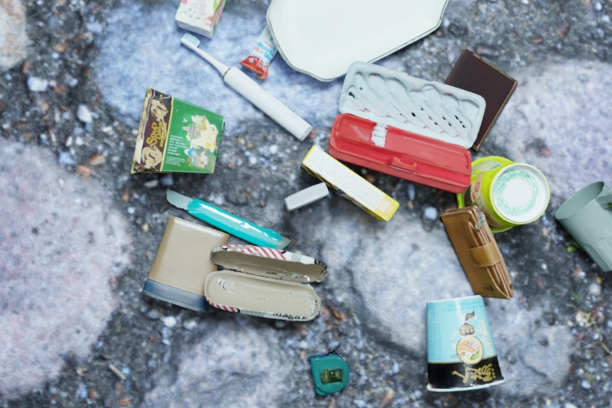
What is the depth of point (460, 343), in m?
0.94
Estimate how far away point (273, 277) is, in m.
0.94
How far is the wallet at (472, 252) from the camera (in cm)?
99.7
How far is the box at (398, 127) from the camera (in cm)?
100.5
